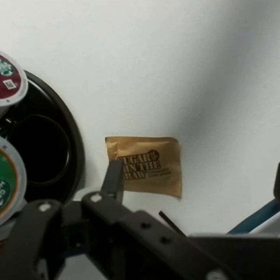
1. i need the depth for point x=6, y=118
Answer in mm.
196
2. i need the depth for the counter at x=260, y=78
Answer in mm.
198
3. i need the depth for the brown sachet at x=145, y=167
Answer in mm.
236
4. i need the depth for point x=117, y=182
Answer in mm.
130
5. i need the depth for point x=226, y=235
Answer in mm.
96
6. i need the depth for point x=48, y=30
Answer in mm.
233
